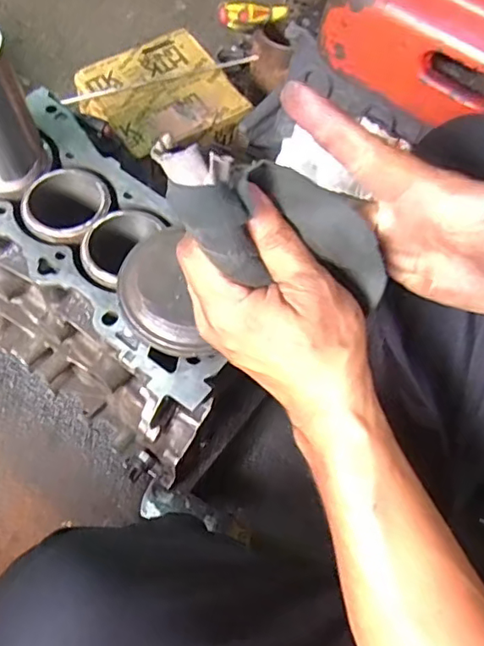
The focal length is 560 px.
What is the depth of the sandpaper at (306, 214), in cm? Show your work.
Opposite edges: (168, 205), (380, 250)
Physical span ≈ 10.6 cm
Span in the image = √((380 - 168)² + (250 - 205)²) = 217 px
Distance from the camera = focal length · physical span / span in the image = 560 · 10.6 / 217 = 27.4 cm
